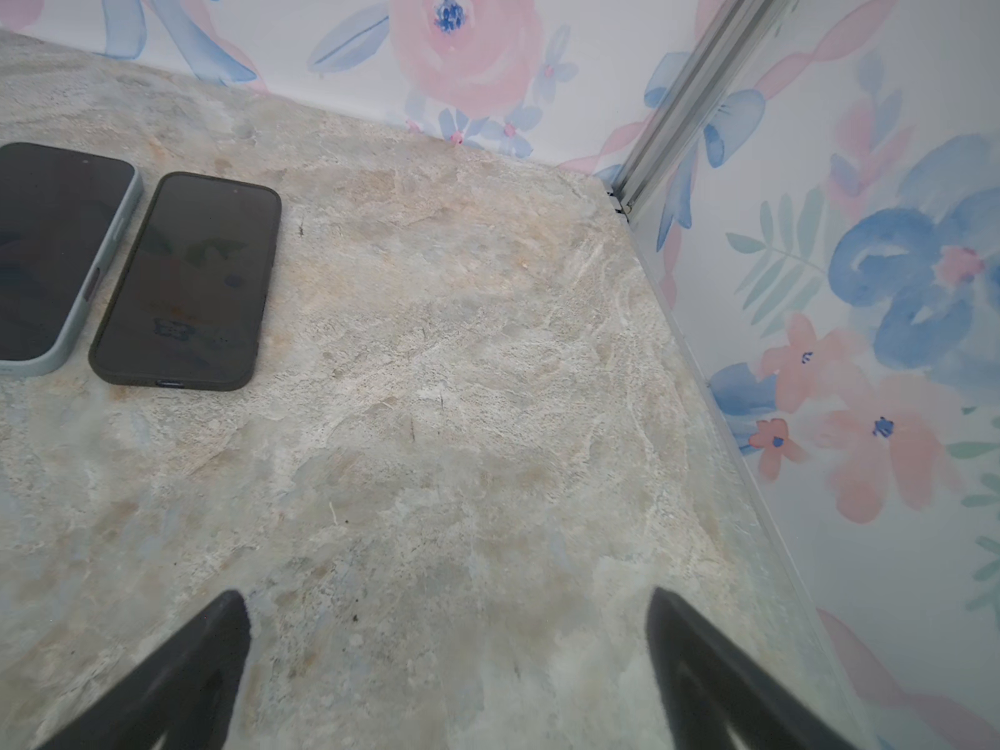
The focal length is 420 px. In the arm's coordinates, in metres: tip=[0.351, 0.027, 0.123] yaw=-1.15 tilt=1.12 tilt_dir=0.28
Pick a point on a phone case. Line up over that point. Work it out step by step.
Phone case: at (44, 363)
Going straight down, the gripper lands at: (373, 660)
Offset right in the picture ≈ -0.166 m
Offset up in the picture ≈ 0.108 m
Picture right, in the arm's axes = (cos(yaw), sin(yaw)) = (cos(-1.15), sin(-1.15)) = (0.408, -0.913)
Picture up, in the arm's axes = (-sin(yaw), cos(yaw)) = (0.913, 0.408)
Move = offset right * picture right + offset up * picture up = -0.166 * (0.408, -0.913) + 0.108 * (0.913, 0.408) = (0.031, 0.196) m
Target = tip + move = (0.351, 0.027) + (0.031, 0.196) = (0.382, 0.223) m
Length of the move = sqrt(0.031^2 + 0.196^2) = 0.198 m
Already lined up (within 0.02 m)? 0.198 >= 0.02, so no
